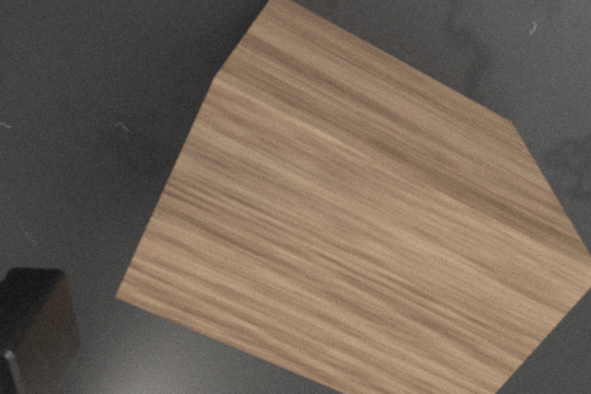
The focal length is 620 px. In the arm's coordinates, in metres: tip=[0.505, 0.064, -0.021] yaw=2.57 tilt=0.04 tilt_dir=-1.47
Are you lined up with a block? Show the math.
Block: at (357, 221)
Going straight down, the gripper lands at: (392, 219)
Offset right in the image ~ -0.005 m
Offset up in the image ~ -0.001 m
Image right, in the arm's axes = (cos(yaw), sin(yaw)) = (cos(2.57), sin(2.57)) = (-0.841, 0.541)
Image up, in the arm's axes = (-sin(yaw), cos(yaw)) = (-0.541, -0.841)
Move = offset right * image right + offset up * image up = -0.005 * (-0.841, 0.541) + (-0.001) * (-0.541, -0.841) = (0.005, -0.002) m
Target = tip + move = (0.505, 0.064) + (0.005, -0.002) = (0.510, 0.062) m
Length of the move = sqrt(0.005**2 + (-0.002)**2) = 0.005 m
Lined up (within 0.02 m)? 0.005 < 0.02, so yes
